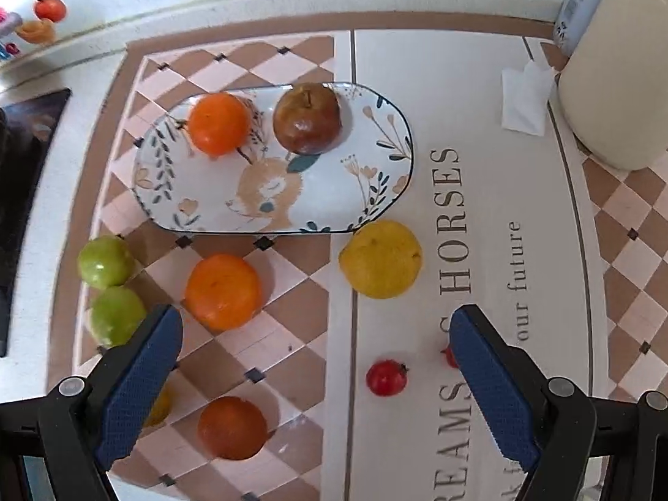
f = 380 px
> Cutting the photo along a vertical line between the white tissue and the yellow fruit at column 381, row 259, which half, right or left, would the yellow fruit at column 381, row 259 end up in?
left
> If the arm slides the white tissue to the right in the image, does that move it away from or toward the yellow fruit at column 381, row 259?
away from
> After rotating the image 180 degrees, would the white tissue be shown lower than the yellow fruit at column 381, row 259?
yes
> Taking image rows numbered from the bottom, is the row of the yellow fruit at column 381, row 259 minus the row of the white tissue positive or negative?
negative
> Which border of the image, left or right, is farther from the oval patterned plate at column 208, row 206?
right
